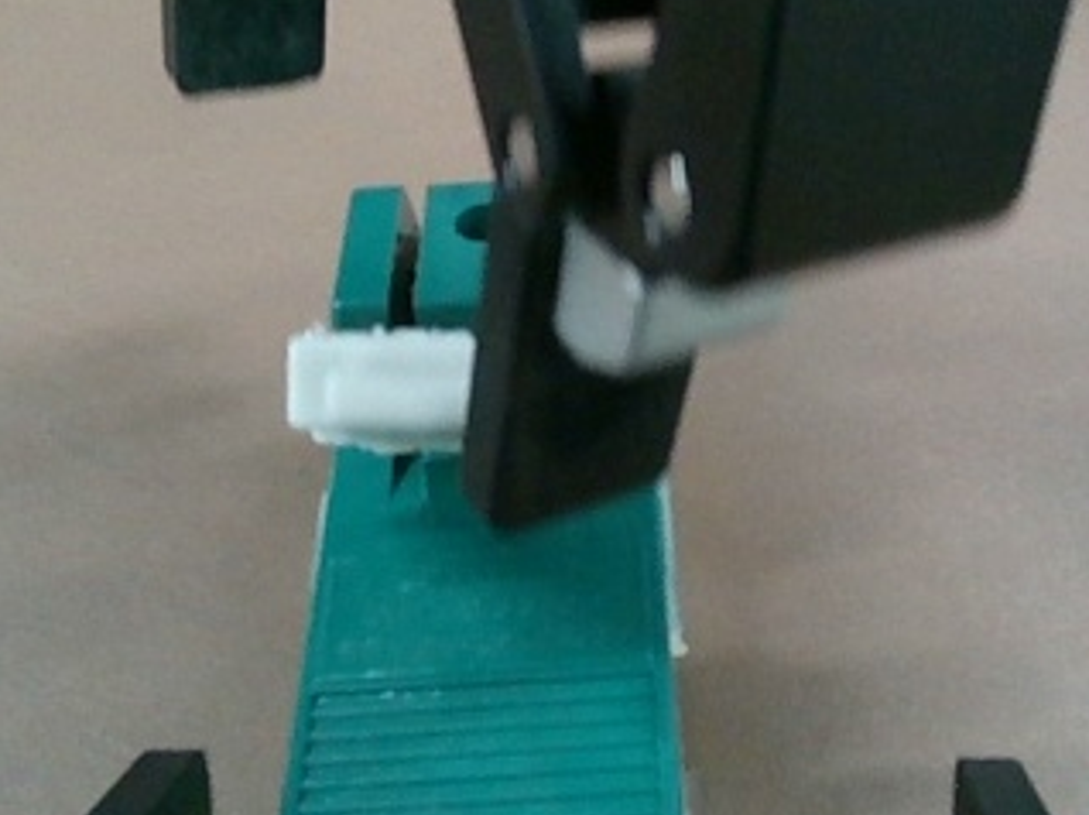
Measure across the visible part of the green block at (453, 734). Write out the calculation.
Actual size: about 4.1 cm
Endpoints: (292, 744), (675, 722)
Apparent size = sqrt((675 - 292)^2 + (744 - 722)^2) = 384 px
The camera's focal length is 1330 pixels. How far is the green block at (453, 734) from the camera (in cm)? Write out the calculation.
Distance = focal length * actual size / apparent size = 1330 * 4.1 / 384 = 14.2 cm
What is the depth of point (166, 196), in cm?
27.2
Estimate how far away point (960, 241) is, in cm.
26.1
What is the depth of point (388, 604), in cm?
15.4
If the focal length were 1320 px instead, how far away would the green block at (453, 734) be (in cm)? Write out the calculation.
Distance = focal length * actual size / apparent size = 1320 * 4.1 / 384 = 14.1 cm
